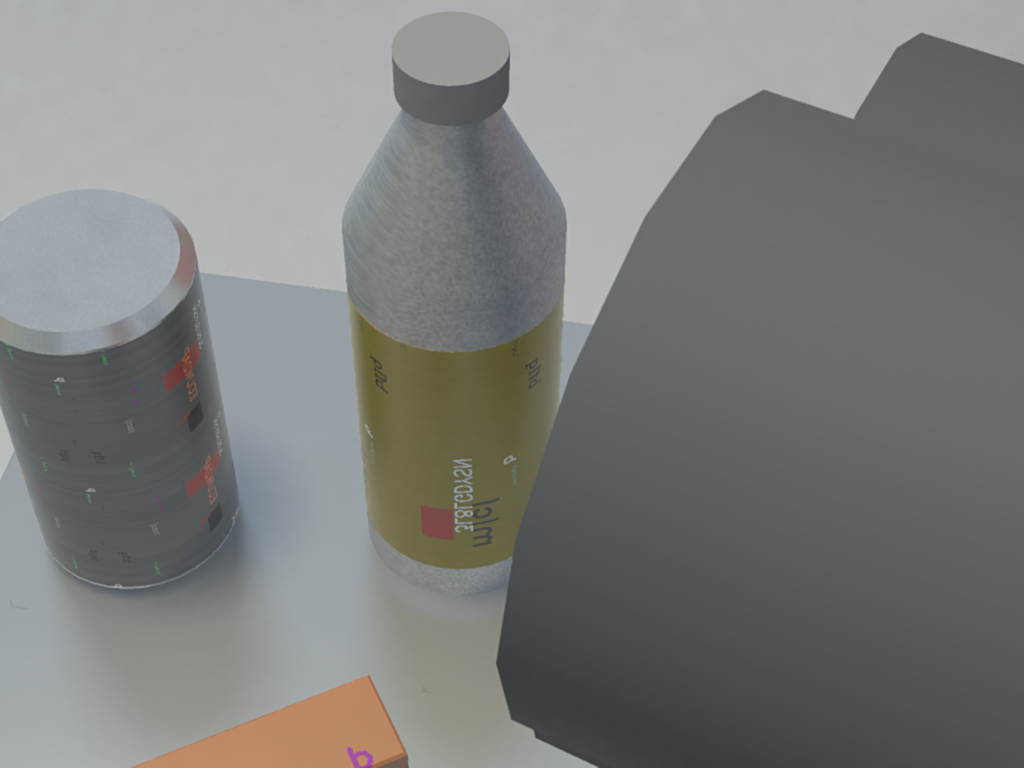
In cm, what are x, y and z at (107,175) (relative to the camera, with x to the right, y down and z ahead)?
(-45.6, -23.5, 197.4)

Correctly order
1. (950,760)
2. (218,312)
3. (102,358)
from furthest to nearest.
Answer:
(218,312) → (102,358) → (950,760)

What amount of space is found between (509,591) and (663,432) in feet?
0.109

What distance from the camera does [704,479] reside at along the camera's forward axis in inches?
8.86

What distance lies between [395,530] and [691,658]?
33.1 cm

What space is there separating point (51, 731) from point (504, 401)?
0.577 feet

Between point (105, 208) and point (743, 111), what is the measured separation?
301mm

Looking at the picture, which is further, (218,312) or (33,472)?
(218,312)

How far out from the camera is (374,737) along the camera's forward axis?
0.448m

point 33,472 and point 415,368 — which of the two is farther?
point 33,472

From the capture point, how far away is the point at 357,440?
61.5 cm

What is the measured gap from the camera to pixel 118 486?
528mm

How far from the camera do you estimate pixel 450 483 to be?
52.7 cm

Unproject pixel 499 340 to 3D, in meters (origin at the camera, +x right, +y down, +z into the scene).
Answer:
(-0.003, -0.012, 0.483)

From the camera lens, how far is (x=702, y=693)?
234 millimetres

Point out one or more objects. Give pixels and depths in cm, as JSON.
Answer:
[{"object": "can", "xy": [113, 387], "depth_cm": 49.6}]

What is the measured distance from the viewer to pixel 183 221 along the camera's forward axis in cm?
192.6

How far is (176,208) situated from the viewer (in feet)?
6.364
